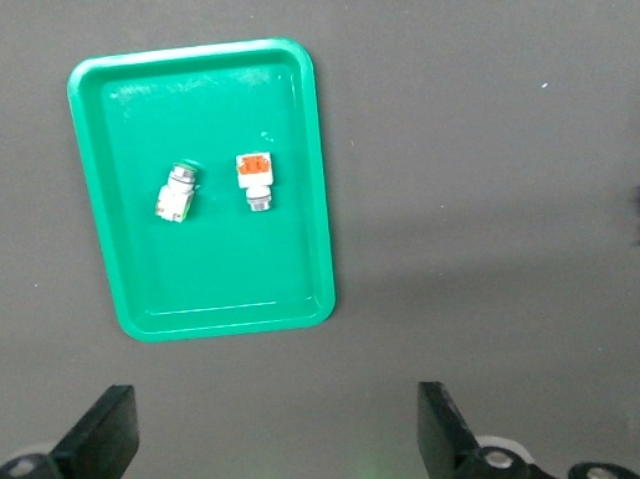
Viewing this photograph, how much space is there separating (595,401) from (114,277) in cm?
65.2

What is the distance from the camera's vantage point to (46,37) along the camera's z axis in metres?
0.51

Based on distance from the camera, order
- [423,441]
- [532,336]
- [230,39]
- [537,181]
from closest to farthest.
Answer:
1. [423,441]
2. [230,39]
3. [537,181]
4. [532,336]

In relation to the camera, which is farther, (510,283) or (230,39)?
(510,283)

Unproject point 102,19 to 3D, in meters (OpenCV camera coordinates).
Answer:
(-0.236, -0.239, 0.510)

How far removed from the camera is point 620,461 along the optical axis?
694 mm

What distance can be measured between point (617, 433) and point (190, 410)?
592 mm

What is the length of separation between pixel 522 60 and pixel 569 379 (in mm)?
421

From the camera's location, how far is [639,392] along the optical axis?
66.4cm

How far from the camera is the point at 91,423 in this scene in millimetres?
125

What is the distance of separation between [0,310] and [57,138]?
23.7cm

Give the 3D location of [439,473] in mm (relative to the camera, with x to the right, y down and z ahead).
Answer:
(31, 61, 127)

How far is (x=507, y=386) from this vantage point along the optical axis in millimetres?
653

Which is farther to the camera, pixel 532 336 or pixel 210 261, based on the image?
pixel 532 336

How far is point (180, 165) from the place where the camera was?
20.93 inches

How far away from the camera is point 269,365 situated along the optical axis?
2.072ft

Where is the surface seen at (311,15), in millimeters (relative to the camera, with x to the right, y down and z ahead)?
(-10, -243, 518)

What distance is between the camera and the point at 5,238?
57.1 centimetres

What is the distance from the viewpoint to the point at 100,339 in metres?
0.61

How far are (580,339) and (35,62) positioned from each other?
744 mm

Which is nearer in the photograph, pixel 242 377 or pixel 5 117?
pixel 5 117

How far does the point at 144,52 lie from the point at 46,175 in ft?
0.61

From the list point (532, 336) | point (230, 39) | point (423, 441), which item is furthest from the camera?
point (532, 336)
